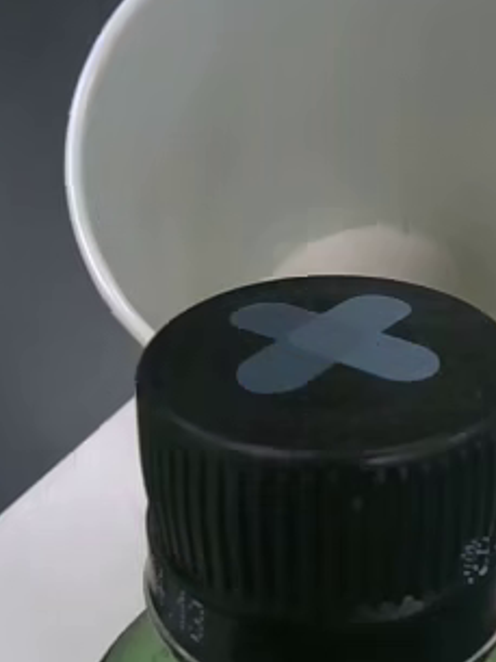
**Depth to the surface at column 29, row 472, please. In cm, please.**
130.8 centimetres

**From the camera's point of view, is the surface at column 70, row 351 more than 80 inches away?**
no

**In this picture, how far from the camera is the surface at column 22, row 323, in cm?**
139.1 centimetres

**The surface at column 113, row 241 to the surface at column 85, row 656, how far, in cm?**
26.2 centimetres

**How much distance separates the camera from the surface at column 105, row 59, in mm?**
325 millimetres

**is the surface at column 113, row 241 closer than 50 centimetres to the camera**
yes

